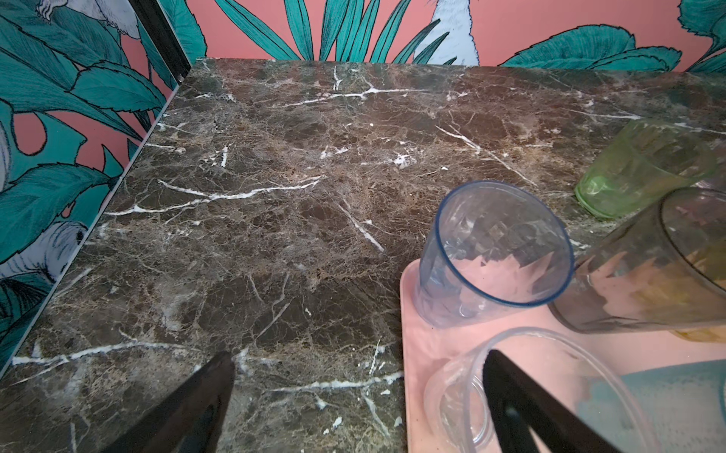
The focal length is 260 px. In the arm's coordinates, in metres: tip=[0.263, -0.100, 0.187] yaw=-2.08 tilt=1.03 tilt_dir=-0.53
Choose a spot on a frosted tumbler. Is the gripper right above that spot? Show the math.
Frosted tumbler: pixel (508, 260)
Where the gripper would land: (348, 383)
Offset right in the picture ≈ 0.124 m
Offset up in the picture ≈ 0.073 m
Picture right, in the arm's axes = (cos(yaw), sin(yaw)) = (cos(-2.08), sin(-2.08)) = (-0.487, -0.873)
Picture up, in the arm's axes = (-sin(yaw), cos(yaw)) = (0.873, -0.487)
Move = offset right × picture right + offset up × picture up = 0.124 × (-0.487, -0.873) + 0.073 × (0.873, -0.487) = (0.003, -0.144) m
Goal = tip + move = (0.263, -0.100) + (0.003, -0.144) = (0.266, -0.244) m
Length of the move = √(0.003² + (-0.144)²) = 0.144 m
Lined up (within 0.02 m)? 0.144 ≥ 0.02, so no
